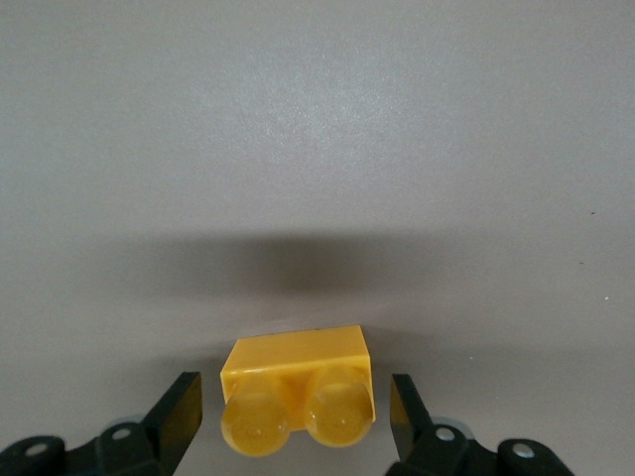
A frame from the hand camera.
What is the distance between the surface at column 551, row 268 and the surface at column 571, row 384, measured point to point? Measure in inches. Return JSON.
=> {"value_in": 2.6}
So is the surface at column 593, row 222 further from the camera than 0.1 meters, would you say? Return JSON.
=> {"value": true}
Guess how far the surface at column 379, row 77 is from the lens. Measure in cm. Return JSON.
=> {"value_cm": 17.7}
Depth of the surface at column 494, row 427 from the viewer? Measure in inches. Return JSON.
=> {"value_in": 8.1}
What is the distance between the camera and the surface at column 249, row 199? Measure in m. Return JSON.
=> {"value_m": 0.184}
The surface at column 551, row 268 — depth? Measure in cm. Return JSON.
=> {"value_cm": 19.3}
